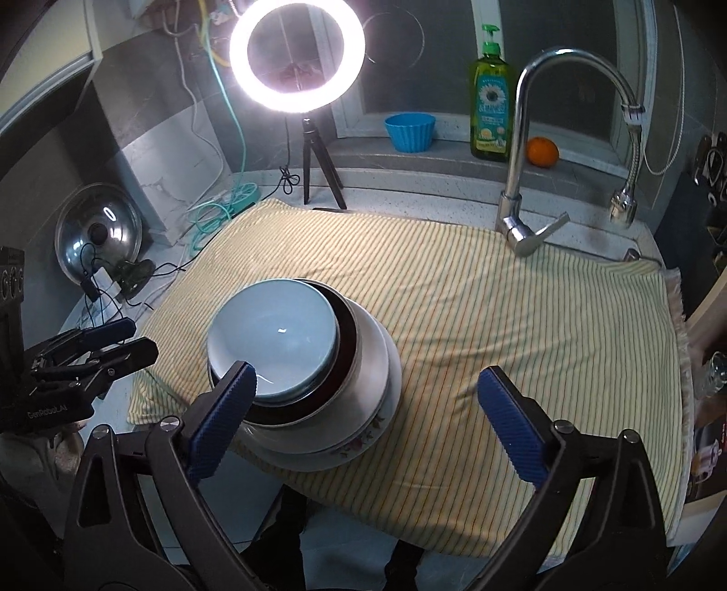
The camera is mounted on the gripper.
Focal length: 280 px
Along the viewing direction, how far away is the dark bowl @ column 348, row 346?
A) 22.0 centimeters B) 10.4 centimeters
A
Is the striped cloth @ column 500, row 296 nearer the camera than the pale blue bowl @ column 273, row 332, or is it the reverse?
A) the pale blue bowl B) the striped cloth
A
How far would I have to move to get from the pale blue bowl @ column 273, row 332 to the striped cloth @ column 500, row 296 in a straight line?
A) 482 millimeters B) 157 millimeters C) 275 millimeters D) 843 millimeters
C
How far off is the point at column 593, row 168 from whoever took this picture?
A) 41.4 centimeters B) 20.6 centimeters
A
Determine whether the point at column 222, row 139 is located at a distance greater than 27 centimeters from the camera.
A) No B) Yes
B
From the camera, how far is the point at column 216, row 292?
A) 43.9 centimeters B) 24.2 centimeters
A
